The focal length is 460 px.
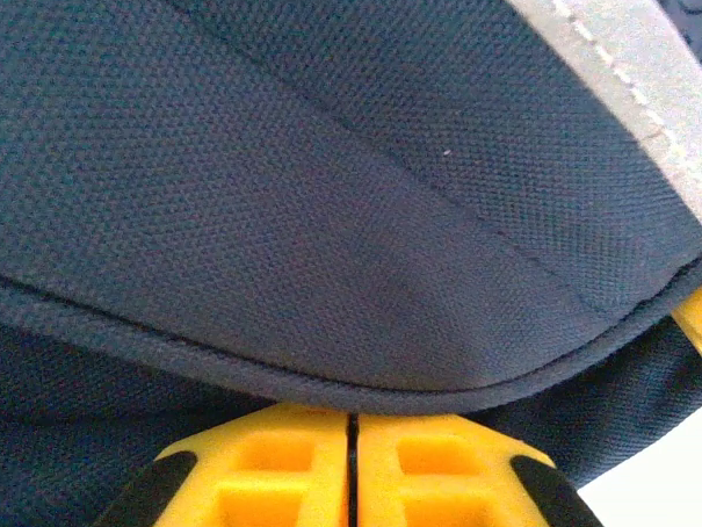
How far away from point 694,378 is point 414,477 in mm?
74

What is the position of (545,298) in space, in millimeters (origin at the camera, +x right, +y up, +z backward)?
(31, -6, -73)

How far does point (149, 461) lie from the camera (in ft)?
0.248

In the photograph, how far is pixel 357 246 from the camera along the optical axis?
0.061 meters

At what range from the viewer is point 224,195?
2.07 inches

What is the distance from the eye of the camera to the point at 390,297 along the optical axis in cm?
6.5

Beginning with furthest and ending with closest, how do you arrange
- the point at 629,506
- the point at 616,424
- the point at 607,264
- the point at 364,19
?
the point at 629,506 → the point at 616,424 → the point at 607,264 → the point at 364,19

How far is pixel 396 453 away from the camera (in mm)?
66

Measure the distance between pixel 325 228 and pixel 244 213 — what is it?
0.011m

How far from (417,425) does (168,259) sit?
0.150ft

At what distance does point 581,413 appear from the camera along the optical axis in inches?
3.95

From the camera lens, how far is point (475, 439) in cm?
6.8

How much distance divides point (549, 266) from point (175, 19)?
2.36 inches

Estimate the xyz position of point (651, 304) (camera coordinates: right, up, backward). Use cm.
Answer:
(5.1, -0.7, -7.7)

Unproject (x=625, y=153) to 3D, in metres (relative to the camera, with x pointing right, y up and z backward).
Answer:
(0.037, 0.015, -0.061)

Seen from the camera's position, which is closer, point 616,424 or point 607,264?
point 607,264

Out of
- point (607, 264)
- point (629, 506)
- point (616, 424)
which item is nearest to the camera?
point (607, 264)

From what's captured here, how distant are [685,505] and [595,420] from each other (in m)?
0.110

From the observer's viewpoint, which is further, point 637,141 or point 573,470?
point 573,470

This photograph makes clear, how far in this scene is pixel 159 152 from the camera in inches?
1.92

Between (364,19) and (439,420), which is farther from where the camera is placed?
(439,420)

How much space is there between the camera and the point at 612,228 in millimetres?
66
